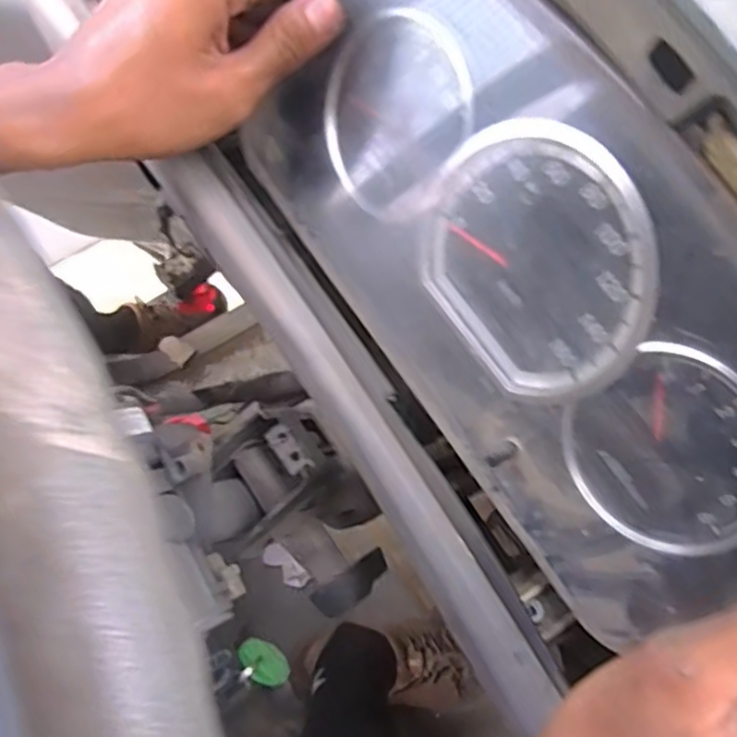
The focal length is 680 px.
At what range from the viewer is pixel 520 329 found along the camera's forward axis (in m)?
0.336

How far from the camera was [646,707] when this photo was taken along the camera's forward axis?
187 mm

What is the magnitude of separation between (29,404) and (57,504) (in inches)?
0.67

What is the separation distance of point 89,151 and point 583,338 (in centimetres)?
24.3

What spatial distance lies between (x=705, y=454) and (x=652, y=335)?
0.053m

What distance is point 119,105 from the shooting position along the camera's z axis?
1.033 feet

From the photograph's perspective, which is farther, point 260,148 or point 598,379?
point 260,148

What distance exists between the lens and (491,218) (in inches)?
13.11

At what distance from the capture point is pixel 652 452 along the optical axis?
28.2 cm

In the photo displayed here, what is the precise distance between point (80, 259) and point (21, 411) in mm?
1867

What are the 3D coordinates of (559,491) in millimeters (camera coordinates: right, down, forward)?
(88, 57, 310)

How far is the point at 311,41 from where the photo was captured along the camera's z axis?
0.332 metres

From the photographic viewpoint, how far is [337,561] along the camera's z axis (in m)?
0.427

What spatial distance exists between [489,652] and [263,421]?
0.187 metres

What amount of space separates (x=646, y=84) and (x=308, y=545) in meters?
0.313

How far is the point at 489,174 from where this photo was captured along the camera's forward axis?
32.5cm

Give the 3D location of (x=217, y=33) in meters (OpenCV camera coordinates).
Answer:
(-0.066, -0.147, 0.316)

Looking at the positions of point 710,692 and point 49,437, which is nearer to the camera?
point 49,437

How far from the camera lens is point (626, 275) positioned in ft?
0.959

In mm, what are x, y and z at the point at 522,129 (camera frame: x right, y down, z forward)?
(67, -103, 305)

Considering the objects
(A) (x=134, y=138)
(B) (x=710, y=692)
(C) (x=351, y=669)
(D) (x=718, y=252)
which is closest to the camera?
(B) (x=710, y=692)

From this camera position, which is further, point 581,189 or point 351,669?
point 351,669

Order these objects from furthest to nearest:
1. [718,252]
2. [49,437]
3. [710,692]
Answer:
[718,252], [710,692], [49,437]
